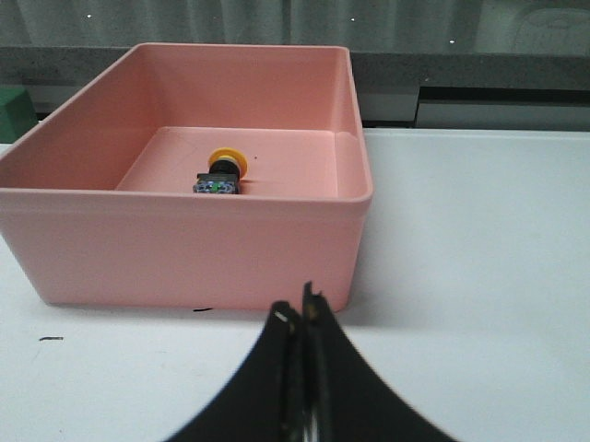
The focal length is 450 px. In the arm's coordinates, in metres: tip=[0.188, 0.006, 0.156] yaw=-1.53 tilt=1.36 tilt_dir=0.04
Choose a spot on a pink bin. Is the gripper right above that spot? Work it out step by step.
Pink bin: pixel (105, 225)
Where the gripper would land: below the image
Error right in the image ≈ -0.119 m
Error up in the image ≈ 0.148 m
Image right, in the arm's axes = (cos(yaw), sin(yaw)) = (cos(-1.53), sin(-1.53)) = (0.041, -0.999)
Image up, in the arm's axes = (-sin(yaw), cos(yaw)) = (0.999, 0.041)
Move = error right · image right + error up · image up = -0.119 · (0.041, -0.999) + 0.148 · (0.999, 0.041) = (0.143, 0.125) m
Goal = tip + move = (0.188, 0.006) + (0.143, 0.125) = (0.331, 0.131) m
Distance to move = √(0.143² + 0.125²) = 0.190 m
Lined up (within 0.02 m)? 0.190 ≥ 0.02, so no
